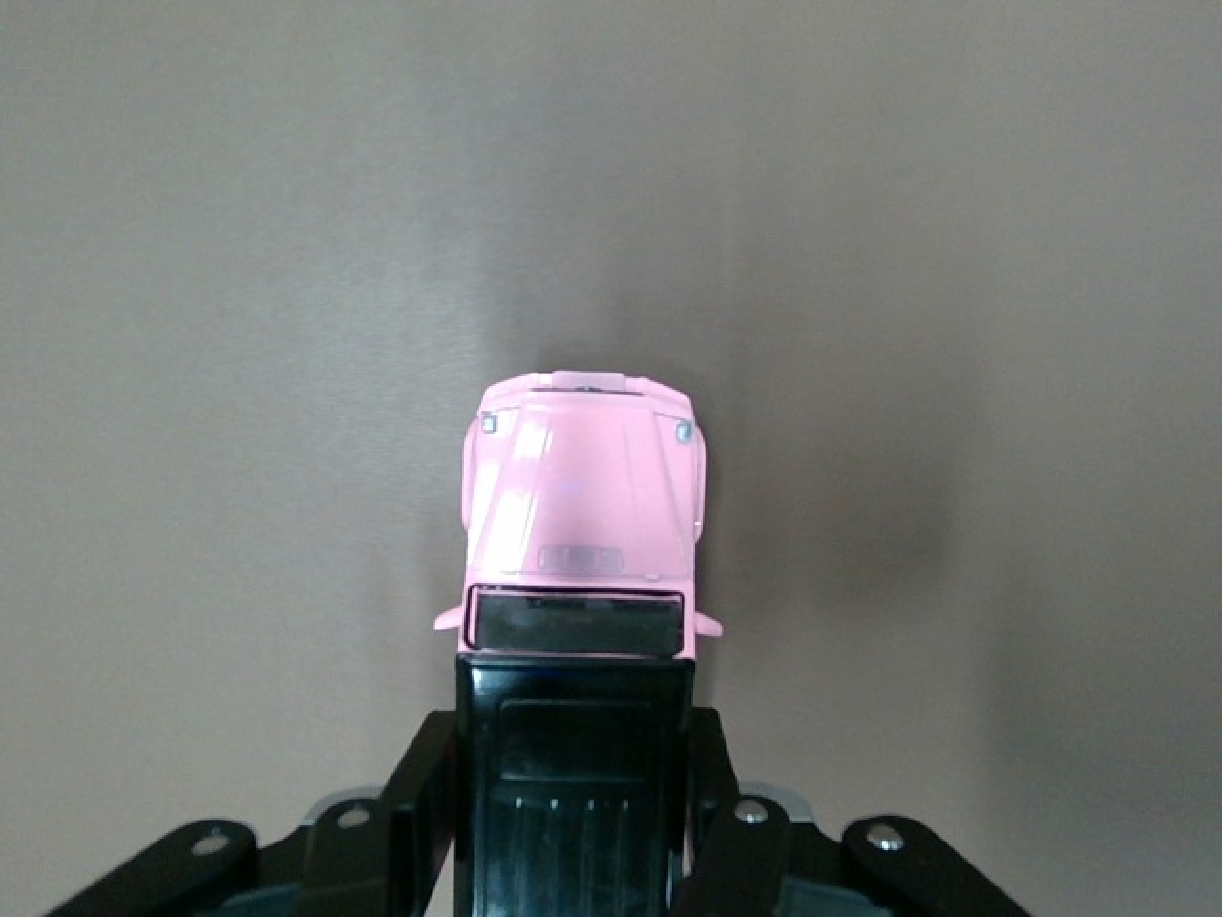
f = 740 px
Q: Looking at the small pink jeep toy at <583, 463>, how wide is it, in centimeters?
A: 4.7 cm
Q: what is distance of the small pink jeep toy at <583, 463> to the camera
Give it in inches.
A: 5.7 in
